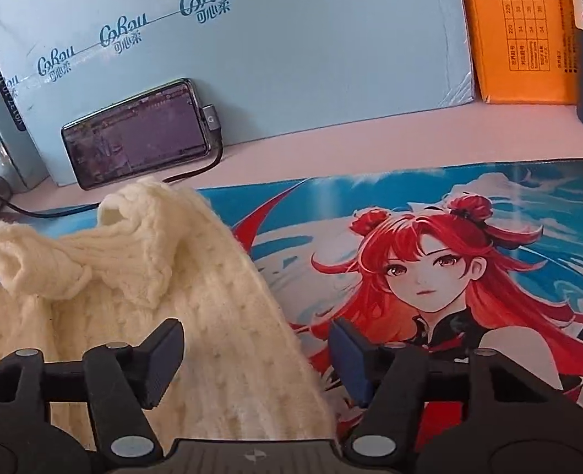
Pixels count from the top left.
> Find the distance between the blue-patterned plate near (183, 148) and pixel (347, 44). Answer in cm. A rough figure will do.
blue-patterned plate not visible
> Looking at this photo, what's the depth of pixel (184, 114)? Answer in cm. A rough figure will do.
approx. 36 centimetres
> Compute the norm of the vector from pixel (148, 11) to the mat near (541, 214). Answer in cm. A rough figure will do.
approx. 35 centimetres
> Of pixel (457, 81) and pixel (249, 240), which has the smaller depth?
pixel (249, 240)
